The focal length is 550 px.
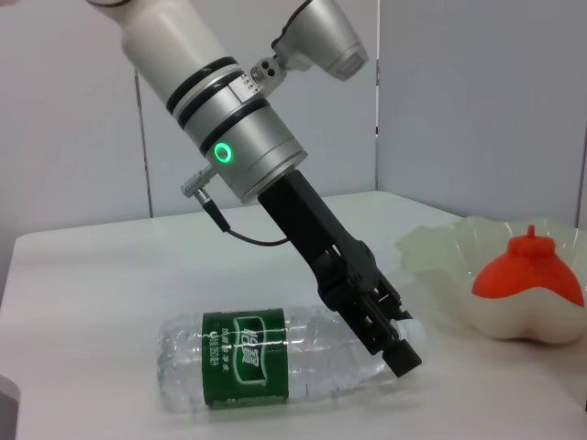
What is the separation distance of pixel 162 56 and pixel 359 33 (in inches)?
25.83

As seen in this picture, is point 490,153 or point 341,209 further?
point 341,209

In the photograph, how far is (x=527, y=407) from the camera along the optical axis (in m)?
0.366

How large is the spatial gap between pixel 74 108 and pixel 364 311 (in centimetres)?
63.5

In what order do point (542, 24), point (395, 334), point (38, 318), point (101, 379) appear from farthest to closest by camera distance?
point (542, 24), point (38, 318), point (101, 379), point (395, 334)

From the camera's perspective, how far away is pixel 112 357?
451mm

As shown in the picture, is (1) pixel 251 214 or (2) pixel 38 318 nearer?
(2) pixel 38 318

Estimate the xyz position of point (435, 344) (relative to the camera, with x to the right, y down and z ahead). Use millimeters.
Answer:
(110, 100, 454)

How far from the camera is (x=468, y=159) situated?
0.810 metres

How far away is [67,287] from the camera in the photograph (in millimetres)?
604

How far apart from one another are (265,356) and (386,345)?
76 mm

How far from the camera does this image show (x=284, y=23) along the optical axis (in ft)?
2.927

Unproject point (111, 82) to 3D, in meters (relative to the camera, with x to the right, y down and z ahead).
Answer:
(-0.276, -0.204, 0.820)

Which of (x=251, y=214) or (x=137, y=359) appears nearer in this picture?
(x=137, y=359)

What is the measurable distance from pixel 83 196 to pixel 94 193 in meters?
0.016

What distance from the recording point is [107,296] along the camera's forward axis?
0.578m

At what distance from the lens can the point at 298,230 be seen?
13.94 inches

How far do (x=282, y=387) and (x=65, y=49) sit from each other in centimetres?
63.4

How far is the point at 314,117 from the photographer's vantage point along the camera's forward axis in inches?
37.62

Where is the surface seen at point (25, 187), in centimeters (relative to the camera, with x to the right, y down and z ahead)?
(-39.8, -4.9, 81.3)

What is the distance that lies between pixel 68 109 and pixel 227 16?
27.5 centimetres

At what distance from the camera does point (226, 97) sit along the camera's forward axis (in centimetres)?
35.0

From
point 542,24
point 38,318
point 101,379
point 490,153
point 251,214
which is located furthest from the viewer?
point 251,214
